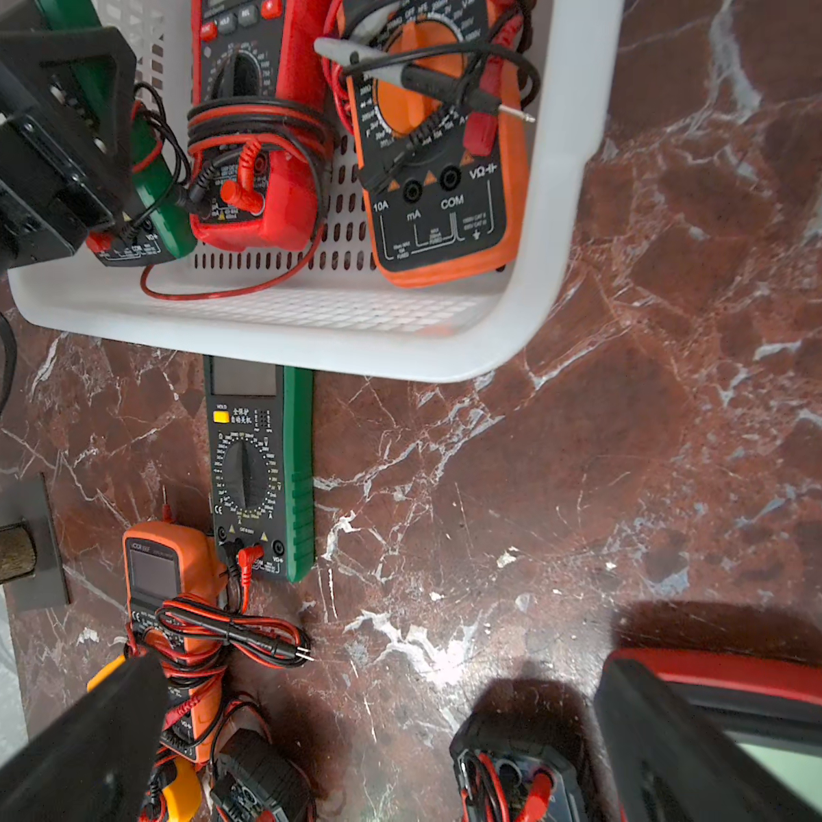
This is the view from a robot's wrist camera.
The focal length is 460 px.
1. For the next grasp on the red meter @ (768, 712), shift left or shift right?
right
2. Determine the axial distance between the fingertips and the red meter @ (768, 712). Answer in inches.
Close to 1.8 in.
